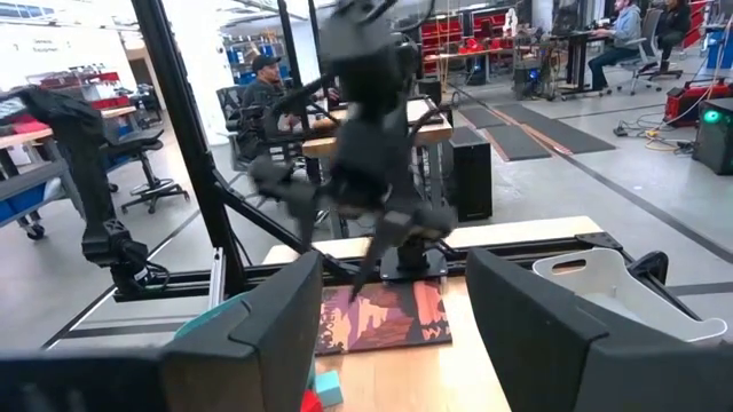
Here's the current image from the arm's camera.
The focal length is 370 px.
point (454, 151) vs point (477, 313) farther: Point (454, 151).
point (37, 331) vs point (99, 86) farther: Point (99, 86).
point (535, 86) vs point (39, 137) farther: Point (535, 86).
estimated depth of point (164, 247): 9.6 ft.
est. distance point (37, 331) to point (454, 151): 9.0 ft.
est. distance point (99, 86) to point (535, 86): 18.9 ft.
